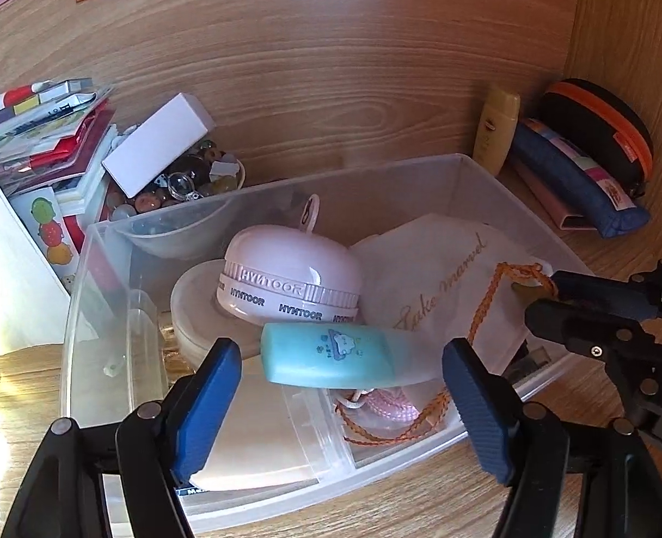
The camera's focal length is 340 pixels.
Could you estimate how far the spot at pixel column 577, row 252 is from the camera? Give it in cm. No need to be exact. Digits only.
26
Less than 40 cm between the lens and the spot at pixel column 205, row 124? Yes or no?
yes
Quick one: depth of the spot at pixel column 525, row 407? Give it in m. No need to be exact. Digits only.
0.07
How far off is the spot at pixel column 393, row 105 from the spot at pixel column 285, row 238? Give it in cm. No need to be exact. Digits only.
24
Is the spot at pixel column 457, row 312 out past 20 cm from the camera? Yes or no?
no
